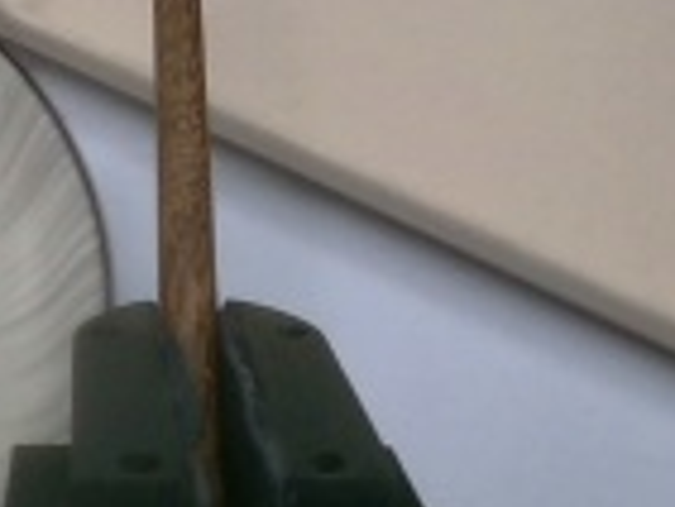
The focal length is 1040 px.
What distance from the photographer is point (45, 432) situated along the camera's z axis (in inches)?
5.78

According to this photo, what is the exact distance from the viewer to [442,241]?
0.690ft

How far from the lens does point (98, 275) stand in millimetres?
153

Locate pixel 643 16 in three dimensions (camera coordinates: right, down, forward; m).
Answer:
(0.069, -0.056, 0.274)

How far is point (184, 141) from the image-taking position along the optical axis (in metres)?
0.13

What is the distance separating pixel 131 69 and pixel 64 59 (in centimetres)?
1.5

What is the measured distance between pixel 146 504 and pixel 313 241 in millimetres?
136

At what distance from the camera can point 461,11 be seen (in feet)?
0.85

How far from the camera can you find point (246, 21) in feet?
0.79

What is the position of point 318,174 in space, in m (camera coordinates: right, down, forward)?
(-0.005, -0.015, 0.211)

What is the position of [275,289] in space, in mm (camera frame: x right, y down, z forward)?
(-13, 7, 200)

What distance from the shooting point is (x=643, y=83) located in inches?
10.20

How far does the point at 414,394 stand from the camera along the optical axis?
19.3 centimetres

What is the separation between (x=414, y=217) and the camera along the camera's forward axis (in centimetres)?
20.9
